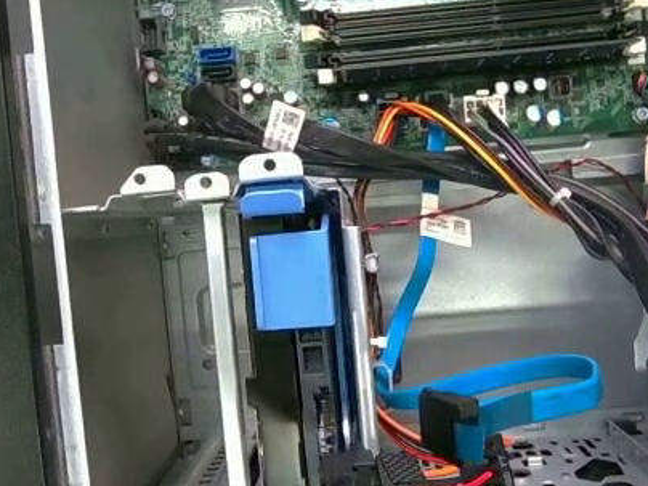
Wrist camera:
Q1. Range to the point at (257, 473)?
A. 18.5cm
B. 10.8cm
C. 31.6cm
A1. A. 18.5cm

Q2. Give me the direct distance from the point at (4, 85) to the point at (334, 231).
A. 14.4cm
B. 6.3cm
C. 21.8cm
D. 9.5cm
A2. D. 9.5cm

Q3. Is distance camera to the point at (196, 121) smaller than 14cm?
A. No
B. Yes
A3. A. No

